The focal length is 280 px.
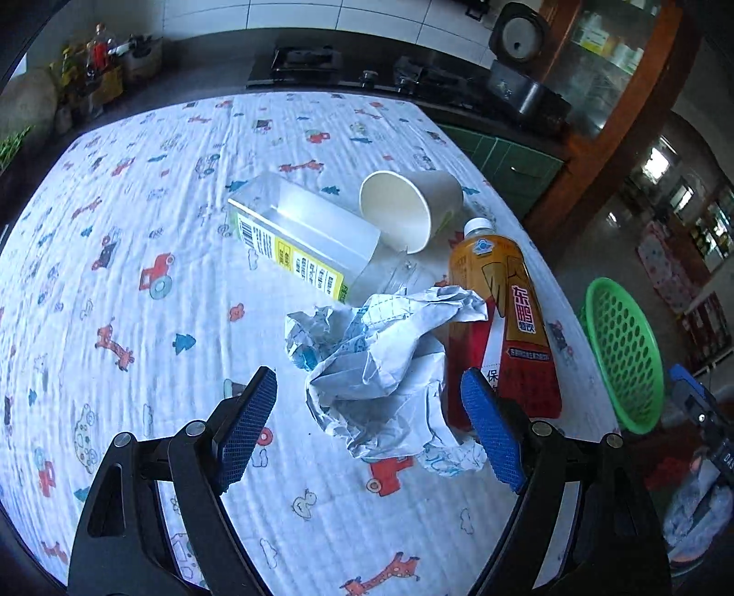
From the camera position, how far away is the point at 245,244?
8.58 inches

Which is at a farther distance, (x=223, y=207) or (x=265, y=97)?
(x=265, y=97)

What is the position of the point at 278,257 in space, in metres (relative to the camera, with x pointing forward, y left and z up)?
(0.200, 0.067, 0.028)

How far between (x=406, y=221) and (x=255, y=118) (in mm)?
321

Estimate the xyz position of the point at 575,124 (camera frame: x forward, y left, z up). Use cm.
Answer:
(78.2, -86.2, 72.1)

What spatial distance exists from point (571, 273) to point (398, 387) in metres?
2.08

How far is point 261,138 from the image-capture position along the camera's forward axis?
31.3cm

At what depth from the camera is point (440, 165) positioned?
1.197ft

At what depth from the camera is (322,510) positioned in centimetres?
12.9

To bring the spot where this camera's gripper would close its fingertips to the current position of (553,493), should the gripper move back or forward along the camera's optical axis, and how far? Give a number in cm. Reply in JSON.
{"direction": "back", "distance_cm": 8.7}

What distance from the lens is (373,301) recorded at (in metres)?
0.15

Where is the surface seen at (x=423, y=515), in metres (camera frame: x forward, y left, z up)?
(0.137, -0.034, -0.138)

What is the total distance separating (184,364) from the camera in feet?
0.51

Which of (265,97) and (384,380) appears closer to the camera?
(384,380)

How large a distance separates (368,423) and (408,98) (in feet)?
2.38

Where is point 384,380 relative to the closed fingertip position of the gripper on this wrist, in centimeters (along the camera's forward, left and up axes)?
(1.0, -0.8, -0.8)

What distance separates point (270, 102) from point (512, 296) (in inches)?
19.18

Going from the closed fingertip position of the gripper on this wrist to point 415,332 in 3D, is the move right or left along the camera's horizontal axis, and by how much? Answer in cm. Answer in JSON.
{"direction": "right", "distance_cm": 2.3}

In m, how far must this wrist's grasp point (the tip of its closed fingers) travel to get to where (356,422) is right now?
0.03

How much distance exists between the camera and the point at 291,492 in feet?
0.43

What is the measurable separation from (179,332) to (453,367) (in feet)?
0.60

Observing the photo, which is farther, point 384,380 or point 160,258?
point 160,258

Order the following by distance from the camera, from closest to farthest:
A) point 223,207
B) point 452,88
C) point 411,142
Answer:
point 223,207, point 411,142, point 452,88

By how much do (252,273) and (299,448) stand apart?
5.18 inches

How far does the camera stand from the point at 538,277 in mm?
283

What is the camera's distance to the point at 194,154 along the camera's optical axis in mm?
275

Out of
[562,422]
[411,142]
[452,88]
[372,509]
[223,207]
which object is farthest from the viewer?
[452,88]
